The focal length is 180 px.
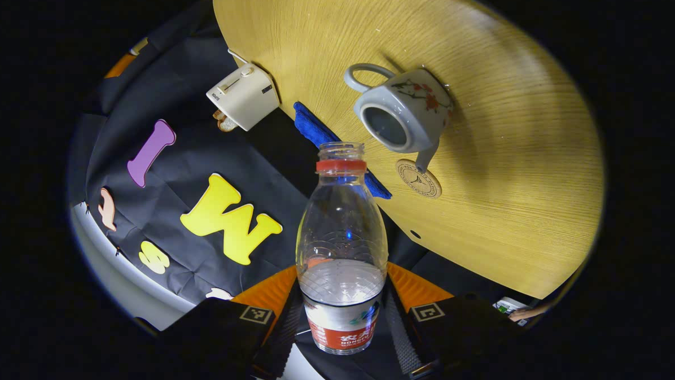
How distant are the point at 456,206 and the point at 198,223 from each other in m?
0.810

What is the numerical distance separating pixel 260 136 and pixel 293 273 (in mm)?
554

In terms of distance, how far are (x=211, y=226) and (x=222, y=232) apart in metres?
0.055

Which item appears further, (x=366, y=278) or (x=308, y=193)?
(x=308, y=193)

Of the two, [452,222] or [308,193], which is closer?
[452,222]

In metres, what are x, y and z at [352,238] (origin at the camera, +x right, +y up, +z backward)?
(0.008, -0.028, -0.089)

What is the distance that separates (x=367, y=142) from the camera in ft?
1.081

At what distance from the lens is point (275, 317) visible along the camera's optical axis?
65 mm

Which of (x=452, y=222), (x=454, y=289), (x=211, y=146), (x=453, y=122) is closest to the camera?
(x=453, y=122)

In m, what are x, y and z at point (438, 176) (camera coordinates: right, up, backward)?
(0.149, 0.023, -0.236)

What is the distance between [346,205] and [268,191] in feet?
1.789

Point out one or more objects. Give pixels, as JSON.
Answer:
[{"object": "white flowered teapot", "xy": [407, 111]}, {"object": "clear water bottle", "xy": [341, 231]}, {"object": "round coaster", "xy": [419, 179]}, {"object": "wooden table", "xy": [520, 180]}]

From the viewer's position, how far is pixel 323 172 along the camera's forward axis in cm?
9.7

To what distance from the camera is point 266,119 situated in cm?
54.0

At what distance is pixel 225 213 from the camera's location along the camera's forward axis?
56.4cm

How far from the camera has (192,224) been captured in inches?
21.14

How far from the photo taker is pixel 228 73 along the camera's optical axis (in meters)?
0.441

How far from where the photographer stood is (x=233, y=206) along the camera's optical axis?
566mm
